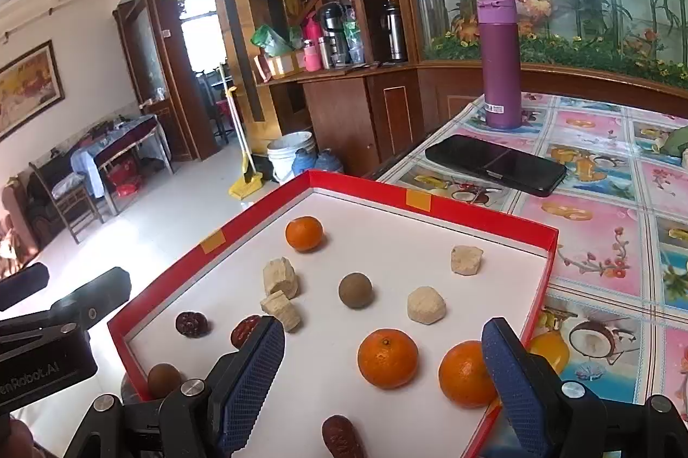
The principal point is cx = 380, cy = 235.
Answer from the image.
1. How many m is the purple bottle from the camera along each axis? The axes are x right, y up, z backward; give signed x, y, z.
(0.172, 0.318, -0.387)
